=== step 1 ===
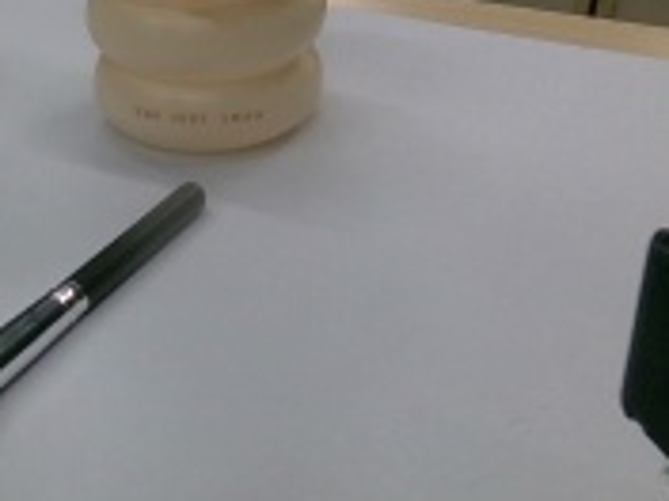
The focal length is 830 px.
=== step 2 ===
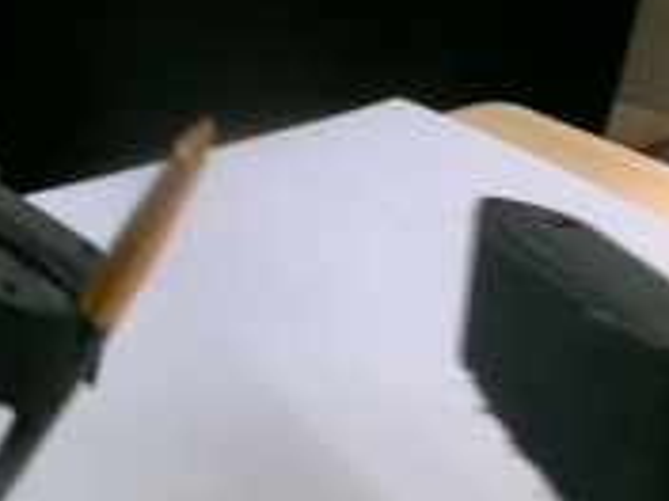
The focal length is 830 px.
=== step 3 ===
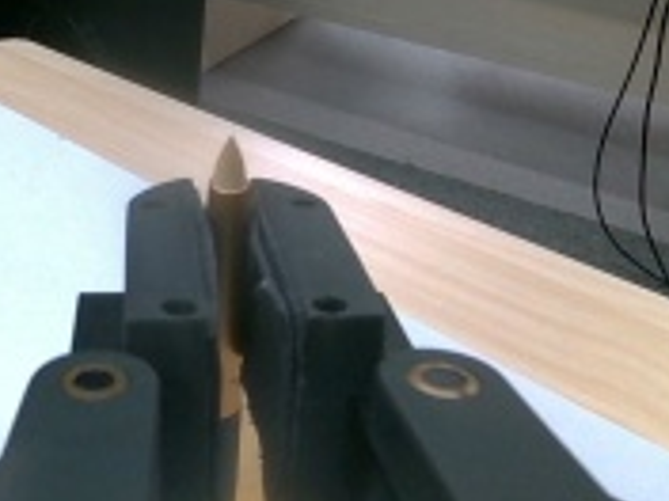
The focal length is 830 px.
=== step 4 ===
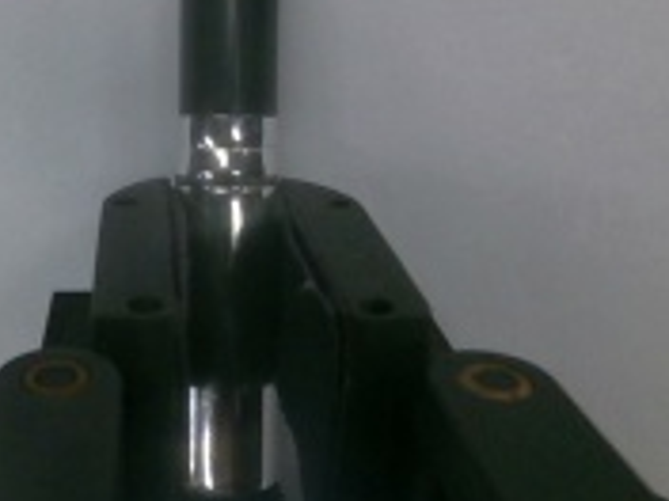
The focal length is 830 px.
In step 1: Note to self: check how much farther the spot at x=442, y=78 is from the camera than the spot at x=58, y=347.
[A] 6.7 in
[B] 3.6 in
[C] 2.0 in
A
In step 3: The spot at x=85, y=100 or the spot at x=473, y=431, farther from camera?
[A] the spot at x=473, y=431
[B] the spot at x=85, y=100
B
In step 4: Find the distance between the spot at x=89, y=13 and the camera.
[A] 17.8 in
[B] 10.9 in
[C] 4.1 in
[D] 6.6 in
C
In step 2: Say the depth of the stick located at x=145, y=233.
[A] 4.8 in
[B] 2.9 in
A
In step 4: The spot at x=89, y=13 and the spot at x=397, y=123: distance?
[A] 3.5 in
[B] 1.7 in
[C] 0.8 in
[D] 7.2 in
B
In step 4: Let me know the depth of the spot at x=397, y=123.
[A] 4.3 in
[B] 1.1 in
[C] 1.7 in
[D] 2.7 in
A
